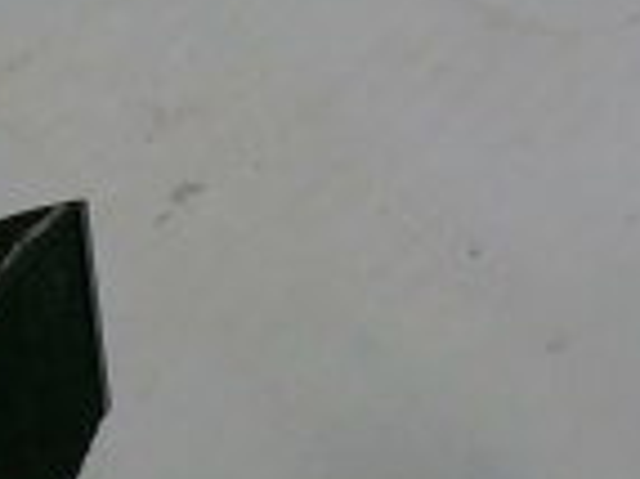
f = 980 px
1. Which is further into the scene, the spot at (570, 38) or the spot at (615, 279)?
spot at (570, 38)
2. How far off is the spot at (400, 217) from whoever took this picture, in meters? Digits only.
0.238
3. Check which of the spot at (382, 333) and the spot at (566, 60) is farther from the camera.
spot at (566, 60)
4. From where this photo was taken, how far away is the spot at (458, 96), in meters? Digits only.
0.258
5. the depth at the spot at (315, 320), in meters? Digits only.
0.226
